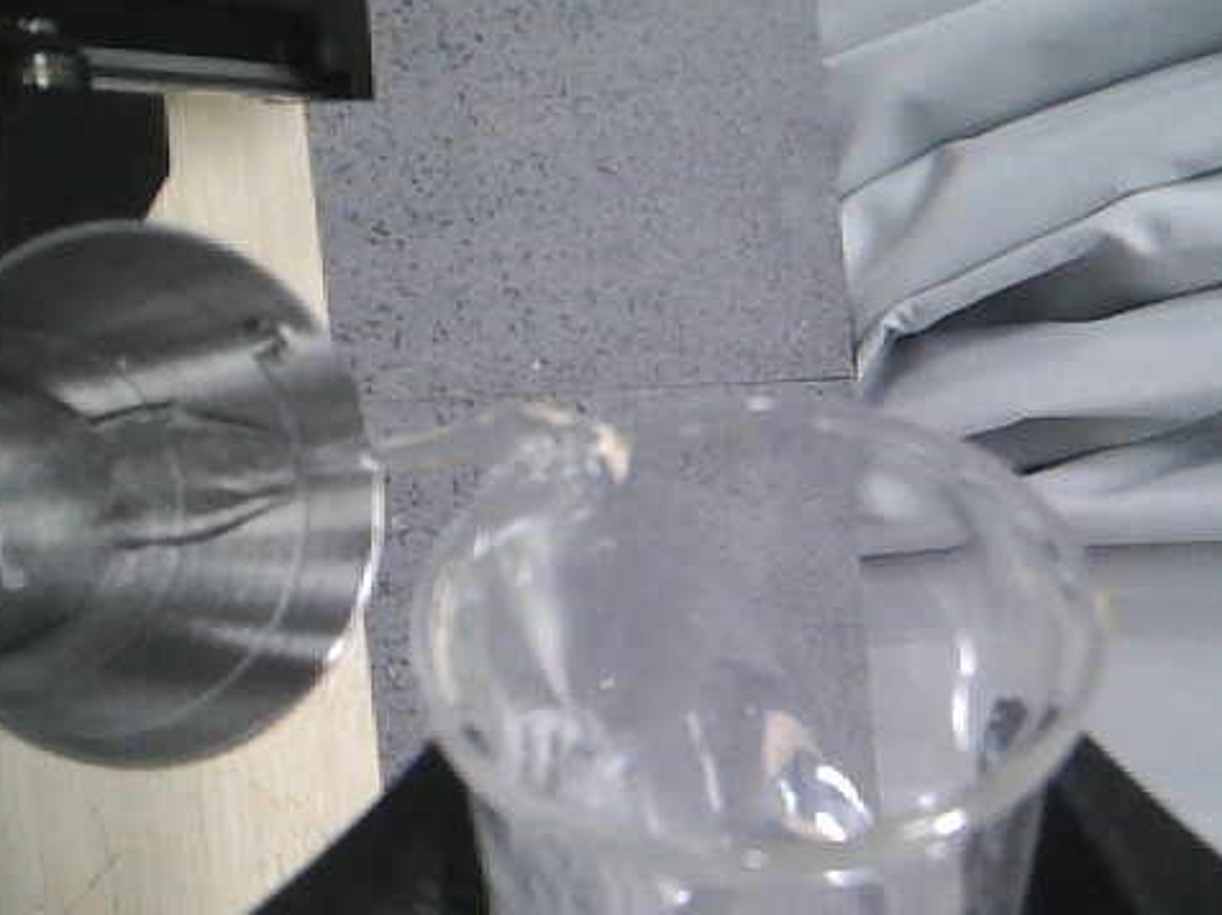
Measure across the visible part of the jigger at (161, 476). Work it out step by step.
Real span ≈ 4.4 cm
Endpoints: (161, 229), (161, 762)
Apparent span = 762 − 229 = 533 px
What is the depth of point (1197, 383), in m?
0.495
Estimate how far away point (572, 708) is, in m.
0.145
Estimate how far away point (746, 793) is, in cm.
14.4
